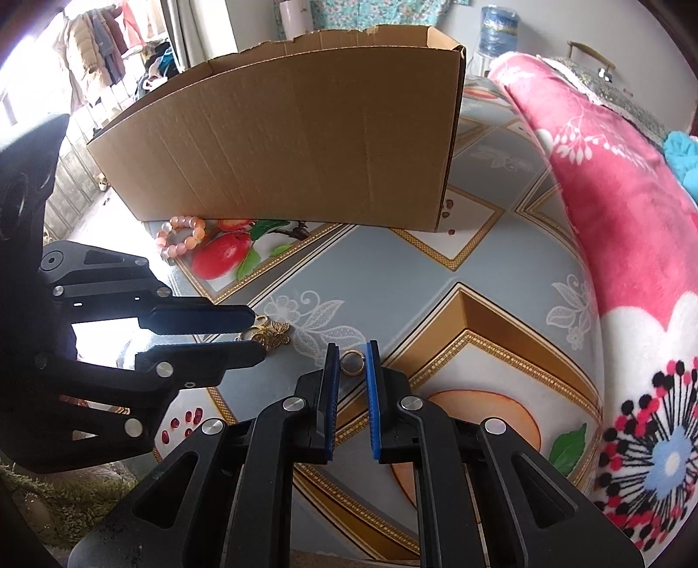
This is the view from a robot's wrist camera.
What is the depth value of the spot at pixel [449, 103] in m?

0.088 m

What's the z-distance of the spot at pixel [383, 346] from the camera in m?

0.128 m

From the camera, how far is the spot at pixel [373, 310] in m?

0.138 m

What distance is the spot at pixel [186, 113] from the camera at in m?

0.102 m

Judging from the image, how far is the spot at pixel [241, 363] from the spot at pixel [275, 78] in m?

0.127 m

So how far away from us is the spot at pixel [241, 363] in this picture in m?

0.109 m

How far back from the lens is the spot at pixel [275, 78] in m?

0.086 m

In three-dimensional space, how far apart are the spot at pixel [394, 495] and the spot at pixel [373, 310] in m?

0.092 m

